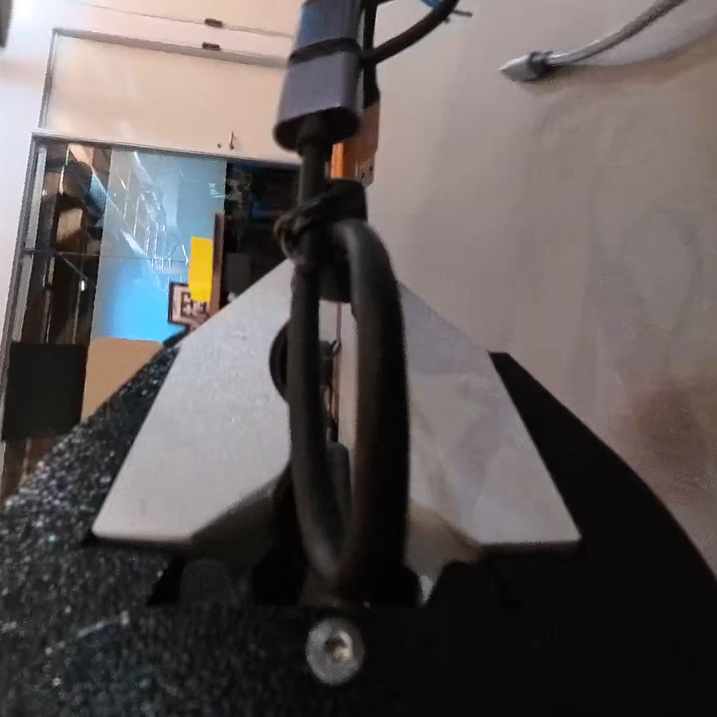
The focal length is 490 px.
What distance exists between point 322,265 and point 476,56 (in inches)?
6.74

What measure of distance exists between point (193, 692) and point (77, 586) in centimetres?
2.1

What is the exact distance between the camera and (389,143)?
0.325m

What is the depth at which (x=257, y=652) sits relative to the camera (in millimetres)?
53

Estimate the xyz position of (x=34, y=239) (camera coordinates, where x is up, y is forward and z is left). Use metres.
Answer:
(0.941, 3.580, 2.505)

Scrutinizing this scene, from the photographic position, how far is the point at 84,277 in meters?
3.650

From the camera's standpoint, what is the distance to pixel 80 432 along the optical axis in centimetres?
7.7

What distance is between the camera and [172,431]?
7.8cm

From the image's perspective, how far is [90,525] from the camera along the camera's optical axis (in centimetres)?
6.6

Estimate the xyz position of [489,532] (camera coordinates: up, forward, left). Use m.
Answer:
(-0.022, 0.069, -0.017)

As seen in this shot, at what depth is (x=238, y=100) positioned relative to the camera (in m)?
4.013

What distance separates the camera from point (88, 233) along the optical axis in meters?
3.677

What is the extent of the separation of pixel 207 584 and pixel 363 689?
0.021m

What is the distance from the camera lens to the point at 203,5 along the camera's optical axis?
12.952 feet

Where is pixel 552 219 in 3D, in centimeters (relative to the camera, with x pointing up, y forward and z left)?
(4.5, 15.4, -6.0)

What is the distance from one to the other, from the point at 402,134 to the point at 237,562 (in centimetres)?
28.8
